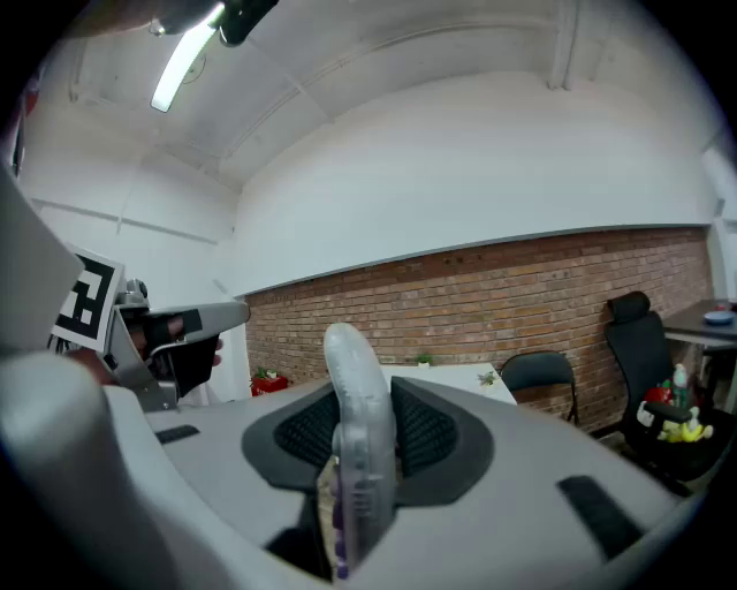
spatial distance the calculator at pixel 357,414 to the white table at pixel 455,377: 90.2 cm.
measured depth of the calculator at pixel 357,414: 8.6 cm.
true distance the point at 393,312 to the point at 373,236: 49.7 cm.
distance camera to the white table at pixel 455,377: 78.1 cm.
